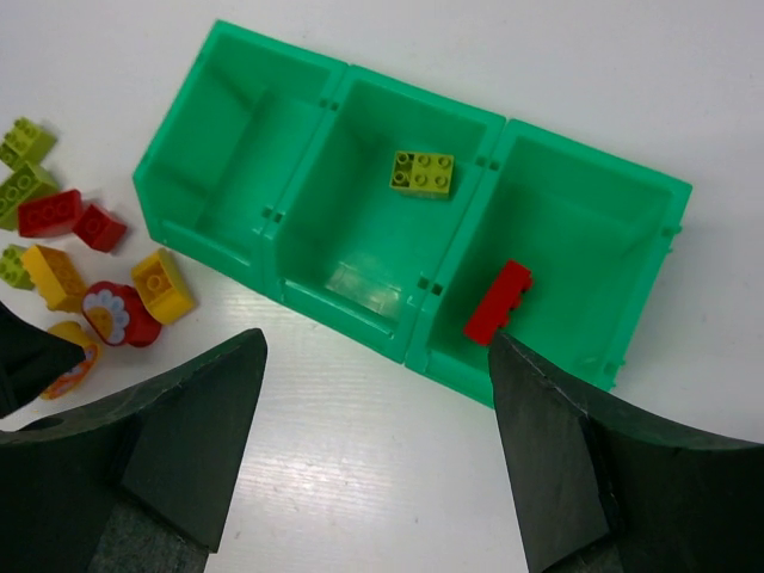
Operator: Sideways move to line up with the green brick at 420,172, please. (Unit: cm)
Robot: Close to 2.6 cm to the right.
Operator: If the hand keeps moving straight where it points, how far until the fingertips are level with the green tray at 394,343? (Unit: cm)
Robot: 9.7 cm in the pointing direction.
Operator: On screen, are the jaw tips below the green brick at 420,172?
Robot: Yes.
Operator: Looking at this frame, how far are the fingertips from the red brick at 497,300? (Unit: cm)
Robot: 19.7 cm in a straight line.
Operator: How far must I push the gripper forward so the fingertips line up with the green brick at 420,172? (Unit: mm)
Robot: 220 mm.
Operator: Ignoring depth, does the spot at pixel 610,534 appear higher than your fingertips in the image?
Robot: No.
